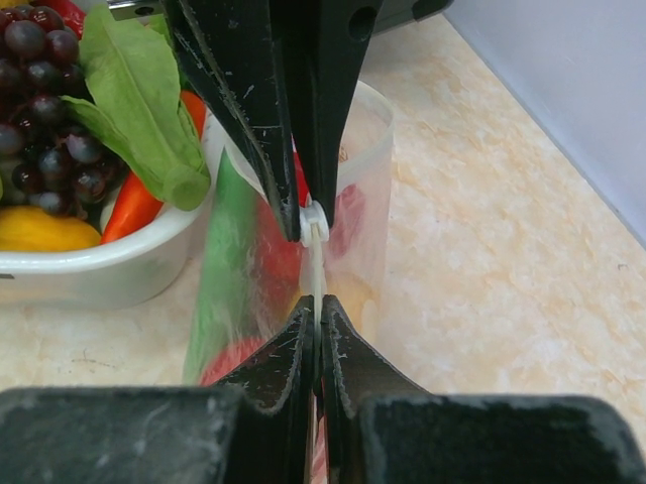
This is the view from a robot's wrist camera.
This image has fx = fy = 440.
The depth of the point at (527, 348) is 43.6 centimetres.
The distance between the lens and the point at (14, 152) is 27.8 centimetres.
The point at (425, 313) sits 42.9 centimetres from the camera.
